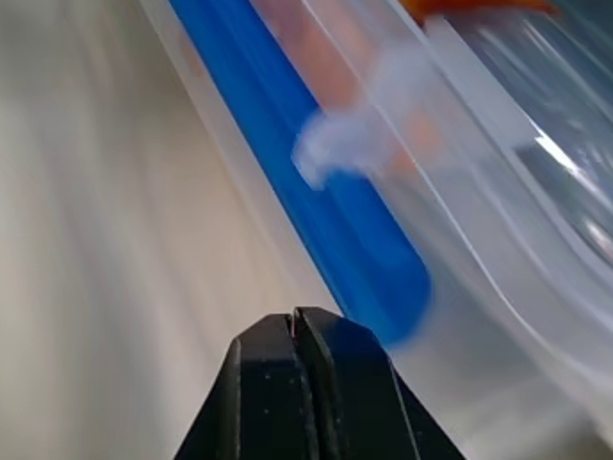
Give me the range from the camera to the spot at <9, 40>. The z-distance from the camera to the spot at <9, 40> is 220 millimeters.
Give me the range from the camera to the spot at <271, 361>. The z-distance from the camera to the spot at <271, 361> is 73 millimeters.
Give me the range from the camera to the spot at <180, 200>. The z-distance from the camera to the spot at <180, 200> is 198 millimeters.
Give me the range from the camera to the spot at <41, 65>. The z-distance from the camera to the spot at <41, 65> is 217 millimeters.
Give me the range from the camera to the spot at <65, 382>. The z-distance from the camera to the spot at <65, 382> is 155 millimeters.
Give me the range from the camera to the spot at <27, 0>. The z-distance from the camera to the spot at <27, 0> is 233 millimeters.
